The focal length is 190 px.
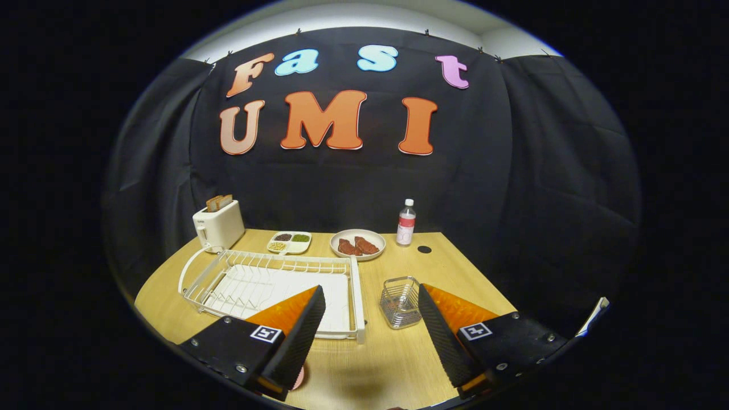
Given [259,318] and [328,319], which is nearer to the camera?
[259,318]

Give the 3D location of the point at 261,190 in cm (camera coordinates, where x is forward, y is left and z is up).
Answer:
(73.4, 48.3, 11.4)

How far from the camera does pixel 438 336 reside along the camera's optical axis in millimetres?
80

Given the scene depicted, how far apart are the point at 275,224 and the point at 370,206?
450 mm

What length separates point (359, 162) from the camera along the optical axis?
2.373ft

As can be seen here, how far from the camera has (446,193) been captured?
79.8 centimetres

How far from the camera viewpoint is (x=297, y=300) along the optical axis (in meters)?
0.113

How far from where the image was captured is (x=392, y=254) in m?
0.628

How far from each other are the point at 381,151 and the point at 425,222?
41.4 centimetres

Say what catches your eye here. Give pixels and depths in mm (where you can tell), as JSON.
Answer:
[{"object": "little wire basket", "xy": [400, 301]}, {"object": "bottle", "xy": [406, 222], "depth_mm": 640}, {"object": "white toaster", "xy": [218, 225], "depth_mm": 457}, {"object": "worktop", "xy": [393, 353]}, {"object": "dish rack", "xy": [273, 285], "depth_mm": 402}]

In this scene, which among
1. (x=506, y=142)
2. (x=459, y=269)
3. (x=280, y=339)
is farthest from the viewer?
(x=506, y=142)

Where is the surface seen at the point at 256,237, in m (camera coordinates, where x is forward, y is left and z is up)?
(0.638, 0.450, -0.112)

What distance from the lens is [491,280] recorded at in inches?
32.48

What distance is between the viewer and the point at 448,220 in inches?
33.20

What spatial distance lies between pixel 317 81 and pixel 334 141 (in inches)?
13.48

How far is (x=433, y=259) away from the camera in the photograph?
58.6cm

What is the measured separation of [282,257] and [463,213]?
0.790 metres

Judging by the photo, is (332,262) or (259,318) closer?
(259,318)
